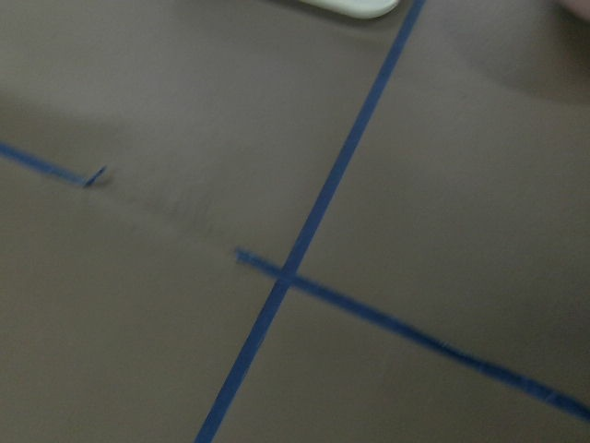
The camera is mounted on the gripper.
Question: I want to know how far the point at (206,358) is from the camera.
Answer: 27.7 centimeters

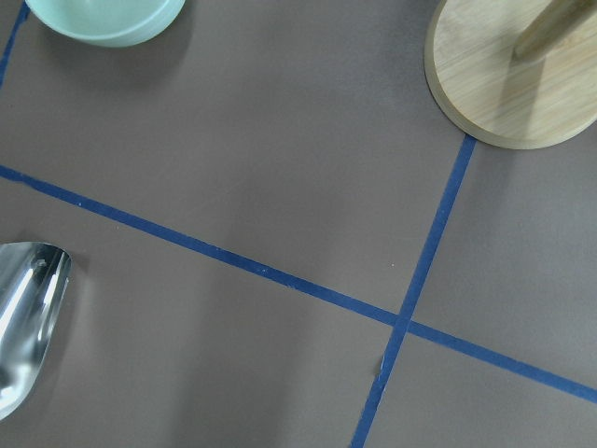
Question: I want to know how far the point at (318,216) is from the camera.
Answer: 35.0 centimeters

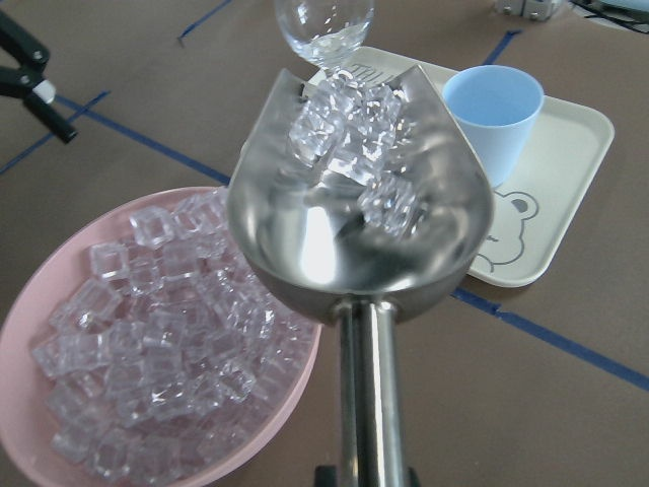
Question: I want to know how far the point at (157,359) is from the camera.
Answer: 30.4 centimeters

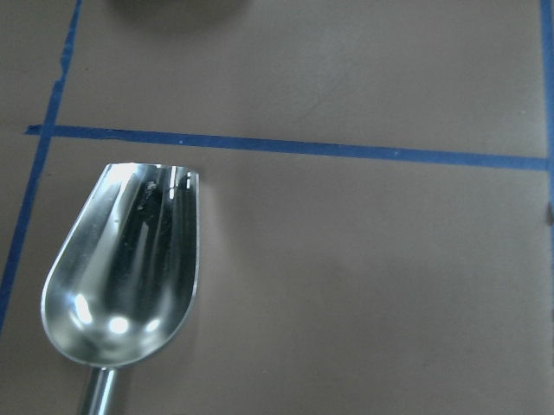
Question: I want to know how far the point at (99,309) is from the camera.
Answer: 27.8 centimeters

